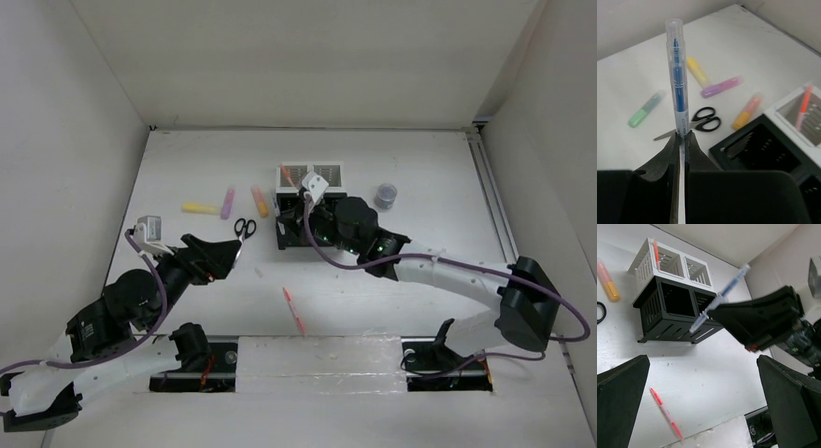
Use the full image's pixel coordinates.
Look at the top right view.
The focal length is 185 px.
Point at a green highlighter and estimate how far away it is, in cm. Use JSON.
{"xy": [643, 112], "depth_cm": 43.7}
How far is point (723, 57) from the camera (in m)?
0.542
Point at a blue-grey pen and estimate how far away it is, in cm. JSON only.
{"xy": [677, 93], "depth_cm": 11.2}
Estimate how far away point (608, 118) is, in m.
0.452
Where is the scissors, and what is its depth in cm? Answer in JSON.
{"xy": [700, 120], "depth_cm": 42.7}
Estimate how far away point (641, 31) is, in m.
0.618
